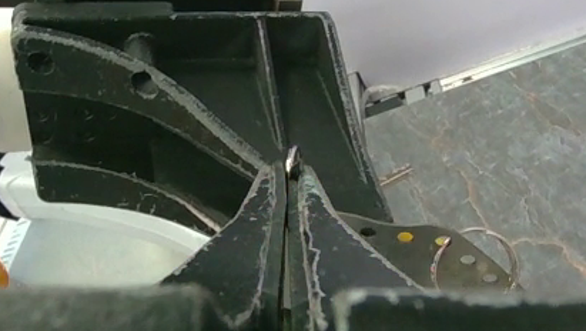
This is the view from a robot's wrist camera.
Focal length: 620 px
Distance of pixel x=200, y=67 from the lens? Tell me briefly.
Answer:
Estimated at 7.9 inches.
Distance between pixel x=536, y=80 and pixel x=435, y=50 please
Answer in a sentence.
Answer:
That's roughly 5.7 inches.
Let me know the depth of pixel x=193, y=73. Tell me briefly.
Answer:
Around 7.8 inches.
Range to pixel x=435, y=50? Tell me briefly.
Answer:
About 27.7 inches.
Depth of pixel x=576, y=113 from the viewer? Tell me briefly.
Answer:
21.2 inches from the camera.
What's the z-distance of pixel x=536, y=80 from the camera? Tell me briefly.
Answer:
23.1 inches.
